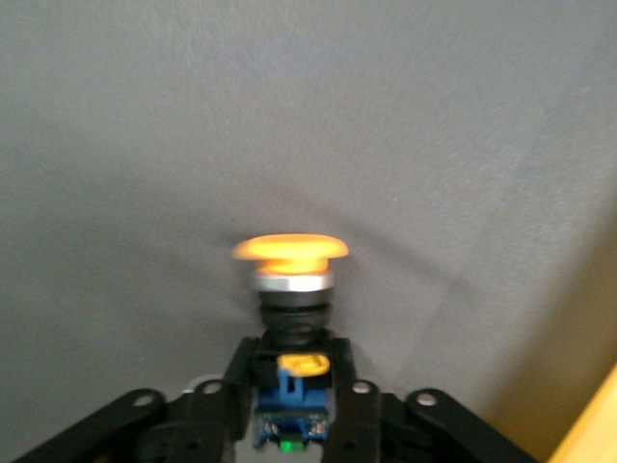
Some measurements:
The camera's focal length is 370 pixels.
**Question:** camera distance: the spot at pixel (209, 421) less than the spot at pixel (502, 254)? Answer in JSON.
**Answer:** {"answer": true}

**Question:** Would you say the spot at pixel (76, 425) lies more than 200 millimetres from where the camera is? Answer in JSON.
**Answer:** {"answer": false}

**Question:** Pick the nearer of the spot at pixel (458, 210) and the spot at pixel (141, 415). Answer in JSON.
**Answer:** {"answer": "spot at pixel (141, 415)"}

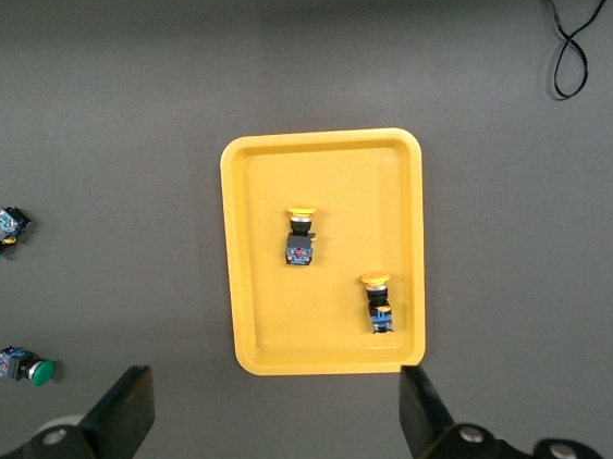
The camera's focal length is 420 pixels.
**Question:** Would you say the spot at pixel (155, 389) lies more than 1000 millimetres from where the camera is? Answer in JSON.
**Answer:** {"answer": false}

